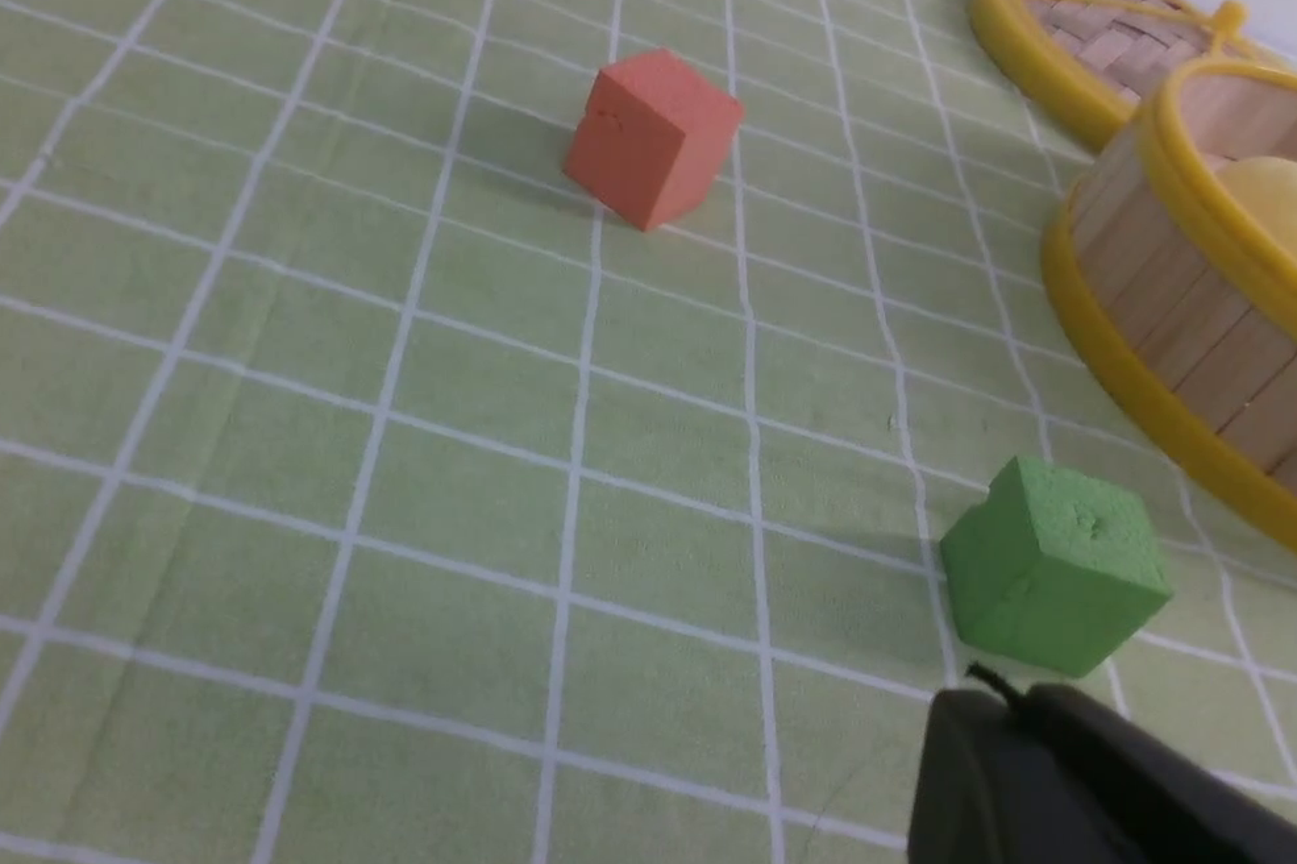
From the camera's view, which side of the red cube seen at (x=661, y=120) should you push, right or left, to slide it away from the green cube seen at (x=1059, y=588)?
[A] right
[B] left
[A]

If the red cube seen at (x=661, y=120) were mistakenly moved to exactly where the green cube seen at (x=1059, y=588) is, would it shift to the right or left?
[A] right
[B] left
[A]

